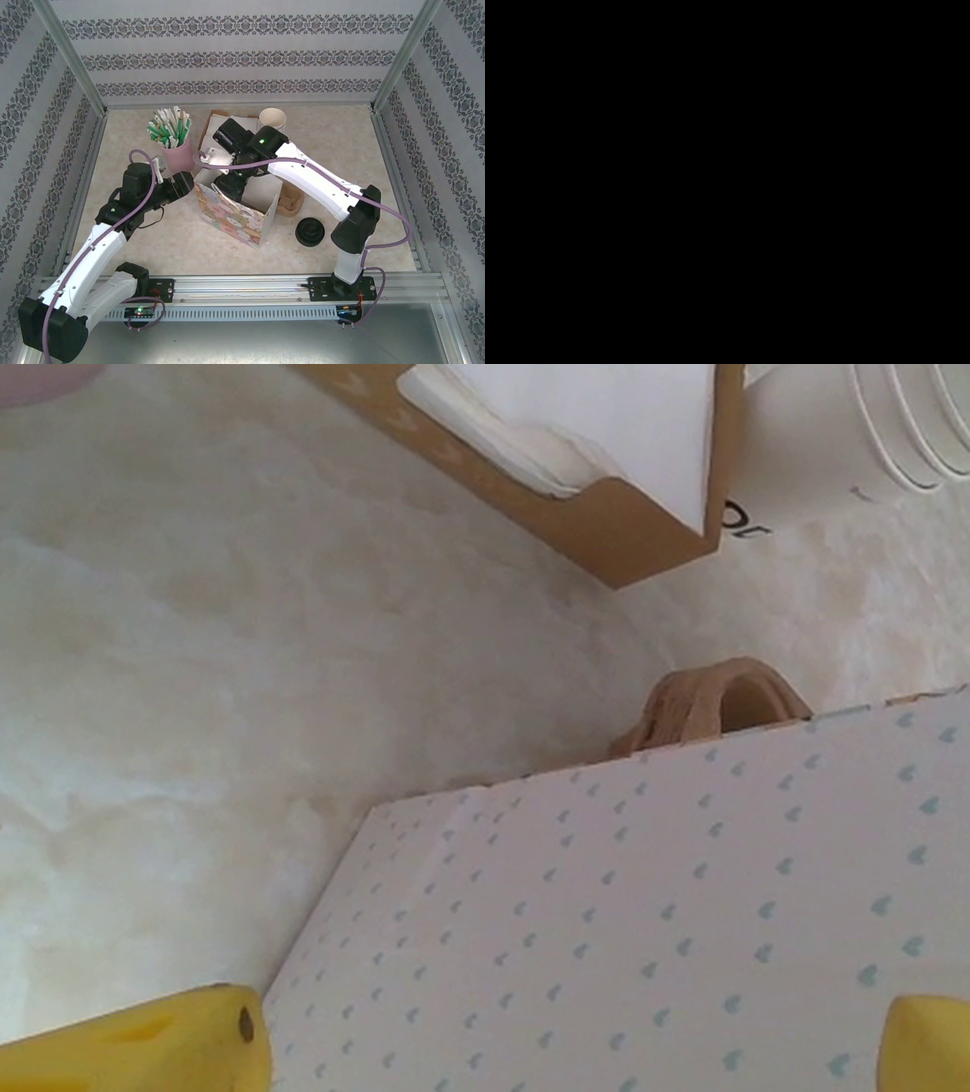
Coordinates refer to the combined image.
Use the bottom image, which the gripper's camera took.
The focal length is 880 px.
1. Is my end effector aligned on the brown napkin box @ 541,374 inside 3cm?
no
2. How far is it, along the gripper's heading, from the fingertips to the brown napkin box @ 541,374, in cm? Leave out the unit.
27.0
